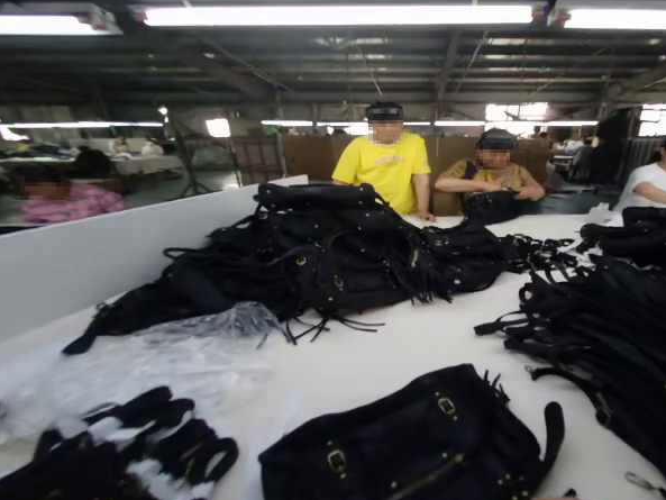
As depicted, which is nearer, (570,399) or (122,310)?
(570,399)

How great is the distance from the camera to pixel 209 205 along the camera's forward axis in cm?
127.6

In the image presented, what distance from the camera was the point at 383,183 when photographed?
1809 mm

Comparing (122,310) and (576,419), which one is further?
(122,310)

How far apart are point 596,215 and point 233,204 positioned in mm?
1555

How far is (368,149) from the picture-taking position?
175.6cm

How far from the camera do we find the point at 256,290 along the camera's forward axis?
94.4 centimetres

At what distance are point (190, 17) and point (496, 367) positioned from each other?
145.7 centimetres

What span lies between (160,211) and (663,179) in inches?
89.90

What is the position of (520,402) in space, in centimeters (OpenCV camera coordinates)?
(29.7, 32.7, 53.7)

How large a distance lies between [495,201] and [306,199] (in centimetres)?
91.8

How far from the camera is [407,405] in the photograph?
0.521 metres

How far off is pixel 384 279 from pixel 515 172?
1239mm

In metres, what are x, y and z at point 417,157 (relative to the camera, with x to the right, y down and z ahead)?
(0.410, -0.611, 1.711)

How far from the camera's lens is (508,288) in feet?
3.064

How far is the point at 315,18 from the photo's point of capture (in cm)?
107.5

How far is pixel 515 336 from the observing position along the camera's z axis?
2.270 ft

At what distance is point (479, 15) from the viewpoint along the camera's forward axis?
946 millimetres

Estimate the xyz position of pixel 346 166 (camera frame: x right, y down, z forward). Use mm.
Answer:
(75, -569, 1876)

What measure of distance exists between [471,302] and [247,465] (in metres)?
0.613
